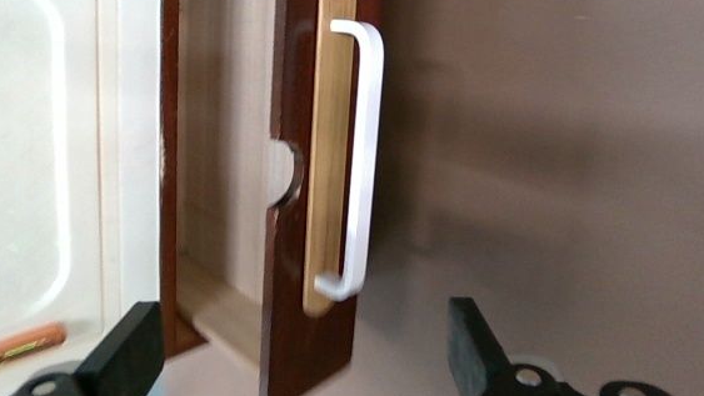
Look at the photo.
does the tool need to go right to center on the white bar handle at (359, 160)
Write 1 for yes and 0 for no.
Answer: 1
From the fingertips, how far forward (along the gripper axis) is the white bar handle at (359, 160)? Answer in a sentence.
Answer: The fingertips would draw level with the white bar handle at (359, 160) after a forward move of 11.6 centimetres.
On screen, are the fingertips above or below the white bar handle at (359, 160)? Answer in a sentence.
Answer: The fingertips appear below the white bar handle at (359, 160) in the image.
